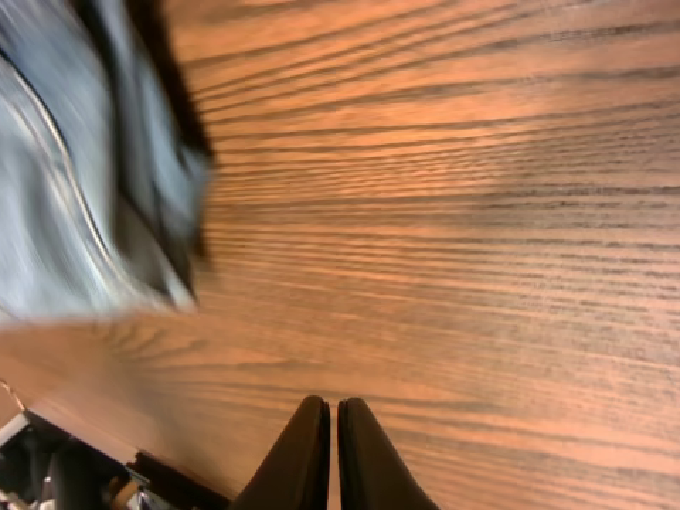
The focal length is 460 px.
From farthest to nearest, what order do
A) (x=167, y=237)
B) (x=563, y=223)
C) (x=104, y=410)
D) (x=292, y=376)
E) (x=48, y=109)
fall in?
(x=104, y=410) > (x=292, y=376) > (x=167, y=237) > (x=48, y=109) > (x=563, y=223)

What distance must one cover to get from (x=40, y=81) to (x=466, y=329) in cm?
18.5

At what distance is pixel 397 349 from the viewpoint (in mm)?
198

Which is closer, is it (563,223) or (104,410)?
(563,223)

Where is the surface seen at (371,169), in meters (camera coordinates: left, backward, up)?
(-0.011, -0.159, 0.030)

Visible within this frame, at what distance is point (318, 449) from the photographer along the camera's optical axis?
0.072 meters

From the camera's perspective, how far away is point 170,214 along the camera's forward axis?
0.691 feet

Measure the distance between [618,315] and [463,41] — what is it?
3.62 inches

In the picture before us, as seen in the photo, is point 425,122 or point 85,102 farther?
point 85,102

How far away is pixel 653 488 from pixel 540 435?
39 mm

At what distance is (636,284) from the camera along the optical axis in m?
0.131

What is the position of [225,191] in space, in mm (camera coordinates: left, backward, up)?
(51, -205, 28)

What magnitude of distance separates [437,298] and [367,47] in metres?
0.090

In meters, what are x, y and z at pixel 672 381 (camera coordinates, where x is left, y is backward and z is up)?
(-0.101, -0.140, -0.039)

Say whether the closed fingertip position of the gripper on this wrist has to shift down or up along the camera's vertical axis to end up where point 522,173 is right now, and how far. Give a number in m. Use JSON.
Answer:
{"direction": "up", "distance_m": 0.058}

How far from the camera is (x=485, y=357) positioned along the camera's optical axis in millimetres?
174

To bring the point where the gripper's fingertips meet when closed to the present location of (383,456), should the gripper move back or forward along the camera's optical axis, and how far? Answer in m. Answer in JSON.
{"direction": "back", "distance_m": 0.029}

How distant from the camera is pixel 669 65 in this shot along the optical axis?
0.103 meters

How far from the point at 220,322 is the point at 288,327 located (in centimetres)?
5.4

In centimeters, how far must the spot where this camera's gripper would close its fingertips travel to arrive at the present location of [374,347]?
11.2

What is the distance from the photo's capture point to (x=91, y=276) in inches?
7.89

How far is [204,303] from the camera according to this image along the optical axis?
265 millimetres

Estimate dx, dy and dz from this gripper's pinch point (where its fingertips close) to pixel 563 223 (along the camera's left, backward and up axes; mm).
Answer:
(-66, -39, 44)

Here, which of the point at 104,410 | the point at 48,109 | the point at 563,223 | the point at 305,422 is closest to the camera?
the point at 305,422

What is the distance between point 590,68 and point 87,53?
0.555 ft

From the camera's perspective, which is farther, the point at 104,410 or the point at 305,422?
the point at 104,410

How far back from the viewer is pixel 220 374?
11.79 inches
